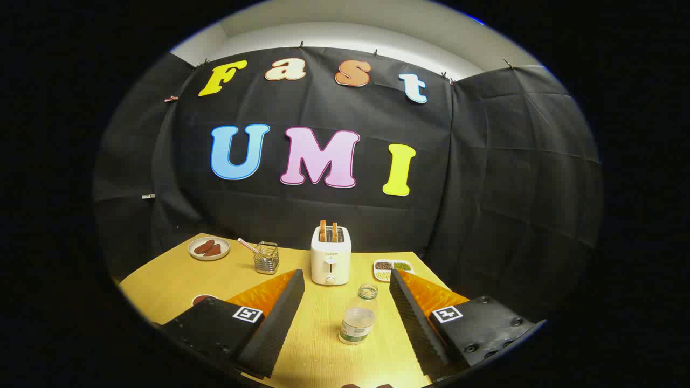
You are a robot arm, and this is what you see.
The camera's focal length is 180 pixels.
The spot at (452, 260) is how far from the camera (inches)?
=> Approximately 34.6 inches.
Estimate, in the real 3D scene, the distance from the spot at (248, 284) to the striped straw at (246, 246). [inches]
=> Approximately 5.8 inches.
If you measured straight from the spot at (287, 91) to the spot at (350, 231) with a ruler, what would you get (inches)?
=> Approximately 34.6 inches.
